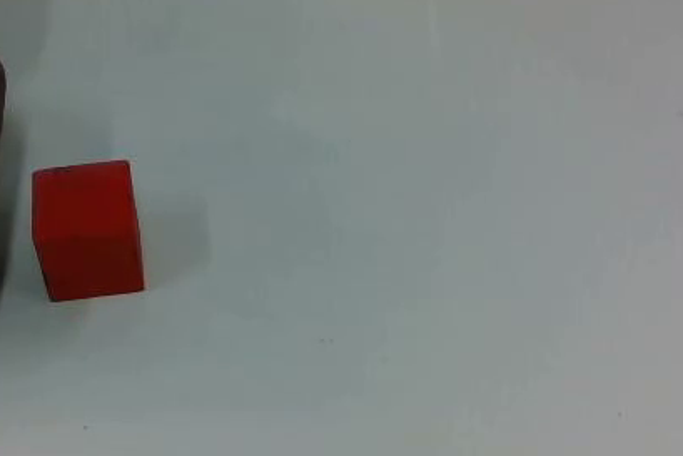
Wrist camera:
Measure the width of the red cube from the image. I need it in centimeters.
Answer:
It measures about 5 cm.
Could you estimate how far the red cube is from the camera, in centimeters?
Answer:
Around 48 cm.
